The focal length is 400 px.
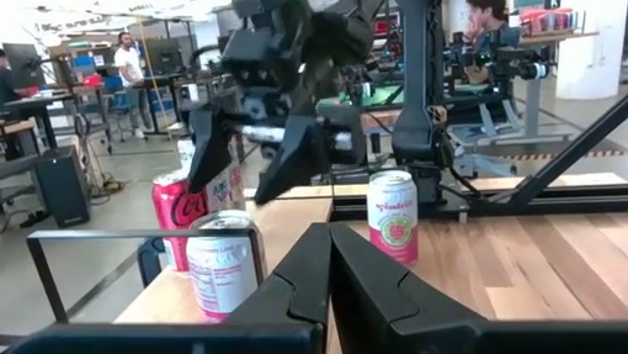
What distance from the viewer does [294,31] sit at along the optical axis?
371 mm

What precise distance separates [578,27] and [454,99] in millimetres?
2438

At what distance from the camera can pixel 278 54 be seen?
0.328m

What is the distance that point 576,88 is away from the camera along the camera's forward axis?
4.882 metres

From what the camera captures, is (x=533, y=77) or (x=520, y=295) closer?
(x=520, y=295)

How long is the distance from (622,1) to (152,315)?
574.9 cm

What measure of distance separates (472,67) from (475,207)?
1517 millimetres

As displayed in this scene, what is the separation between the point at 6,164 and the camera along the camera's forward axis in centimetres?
301.3

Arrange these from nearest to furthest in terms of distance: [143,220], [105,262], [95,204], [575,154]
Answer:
[575,154], [105,262], [143,220], [95,204]

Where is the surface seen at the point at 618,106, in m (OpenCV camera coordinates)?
(0.449, -0.104, 0.606)

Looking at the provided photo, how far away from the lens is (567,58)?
15.796 ft

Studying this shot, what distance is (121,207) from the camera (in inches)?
130.67

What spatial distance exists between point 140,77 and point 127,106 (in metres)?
0.551

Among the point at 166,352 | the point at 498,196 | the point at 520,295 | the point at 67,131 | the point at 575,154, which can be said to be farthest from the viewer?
the point at 67,131

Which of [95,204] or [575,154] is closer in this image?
[575,154]

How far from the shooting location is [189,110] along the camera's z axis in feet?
1.258

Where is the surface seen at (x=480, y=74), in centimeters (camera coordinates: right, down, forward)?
(79.0, -48.7, 192.7)

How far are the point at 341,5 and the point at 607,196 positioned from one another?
542 millimetres

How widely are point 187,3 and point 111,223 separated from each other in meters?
3.055

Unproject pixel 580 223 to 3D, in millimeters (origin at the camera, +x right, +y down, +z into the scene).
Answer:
(409, 72, 631)

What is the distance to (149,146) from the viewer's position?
17.337ft

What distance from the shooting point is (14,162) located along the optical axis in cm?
306.8

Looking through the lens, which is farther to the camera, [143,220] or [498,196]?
[143,220]
